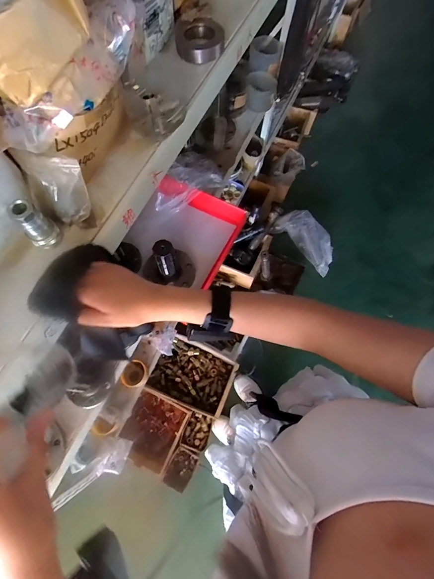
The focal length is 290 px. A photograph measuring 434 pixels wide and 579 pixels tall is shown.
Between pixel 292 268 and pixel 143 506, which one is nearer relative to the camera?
pixel 143 506

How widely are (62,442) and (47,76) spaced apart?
25.97 inches

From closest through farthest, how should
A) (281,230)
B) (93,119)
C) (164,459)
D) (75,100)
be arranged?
(75,100) → (93,119) → (164,459) → (281,230)

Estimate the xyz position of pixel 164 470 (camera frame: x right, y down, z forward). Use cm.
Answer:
(-20.3, 70.4, 112.4)

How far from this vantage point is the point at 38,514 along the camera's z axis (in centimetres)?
22.4

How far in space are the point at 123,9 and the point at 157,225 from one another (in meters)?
0.508

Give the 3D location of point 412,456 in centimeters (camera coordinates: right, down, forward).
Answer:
(12.7, 10.8, 18.8)

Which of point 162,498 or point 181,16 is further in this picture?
point 162,498

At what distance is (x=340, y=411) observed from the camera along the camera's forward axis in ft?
0.894

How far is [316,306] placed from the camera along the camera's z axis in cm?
36.5

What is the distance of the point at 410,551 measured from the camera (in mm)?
158

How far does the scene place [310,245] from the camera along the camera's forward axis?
155.5 centimetres

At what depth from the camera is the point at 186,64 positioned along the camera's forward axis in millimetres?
518

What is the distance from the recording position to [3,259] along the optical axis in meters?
0.390

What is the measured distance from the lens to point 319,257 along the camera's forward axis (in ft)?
5.038

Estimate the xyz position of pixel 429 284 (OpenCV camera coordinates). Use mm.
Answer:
(904, -20, 1231)

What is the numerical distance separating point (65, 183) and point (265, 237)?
3.794 feet

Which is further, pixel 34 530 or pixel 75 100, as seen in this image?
pixel 75 100

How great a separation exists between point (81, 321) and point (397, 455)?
330 millimetres

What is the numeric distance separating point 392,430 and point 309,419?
88mm

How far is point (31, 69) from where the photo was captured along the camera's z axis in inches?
10.46

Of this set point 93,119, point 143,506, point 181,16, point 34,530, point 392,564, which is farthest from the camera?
point 143,506

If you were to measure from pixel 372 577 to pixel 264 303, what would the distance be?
0.265 meters
